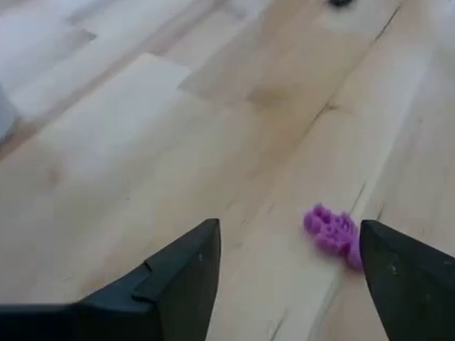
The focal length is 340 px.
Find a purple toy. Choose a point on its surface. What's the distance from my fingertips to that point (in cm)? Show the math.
Where the fingertips would meet: at (291, 234), depth ≈ 11.0 cm
Purple toy: at (333, 229), depth ≈ 14.6 cm
Forward = object depth − fingertip depth = 14.6 − 11.0 = 3.6 cm
Right of the fingertips ≈ 2.1 cm
Down from the fingertips ≈ 0.4 cm
Straight-line distance = √(forward² + right² + down²) = √(3.6² + 2.1² + 0.4²) = 4.2 cm
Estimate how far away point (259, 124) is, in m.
0.197
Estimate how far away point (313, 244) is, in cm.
15.3
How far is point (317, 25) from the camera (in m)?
0.262
